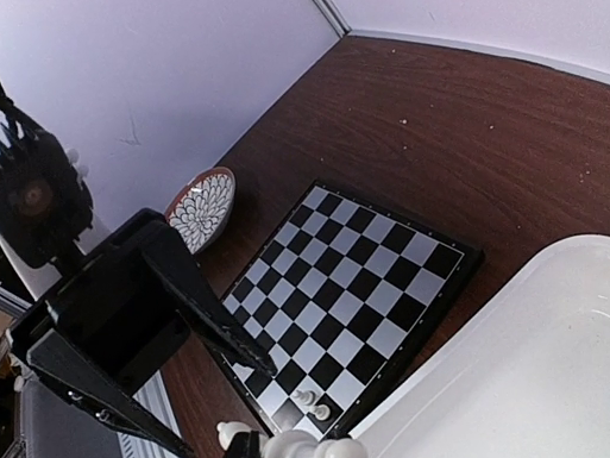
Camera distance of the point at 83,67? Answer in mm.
666 mm
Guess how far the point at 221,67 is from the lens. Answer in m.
0.81 m
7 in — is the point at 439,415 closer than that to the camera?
Nope
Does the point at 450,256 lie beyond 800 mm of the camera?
Nope
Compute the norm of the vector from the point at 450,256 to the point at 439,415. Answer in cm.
16 cm
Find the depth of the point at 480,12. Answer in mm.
516 mm
